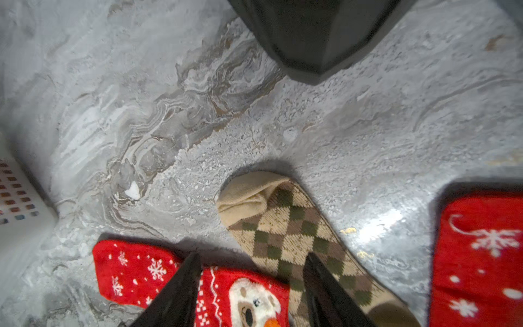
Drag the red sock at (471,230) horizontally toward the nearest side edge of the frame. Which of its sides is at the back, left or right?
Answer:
Left.
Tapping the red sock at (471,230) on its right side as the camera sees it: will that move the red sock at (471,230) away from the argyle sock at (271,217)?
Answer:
No.
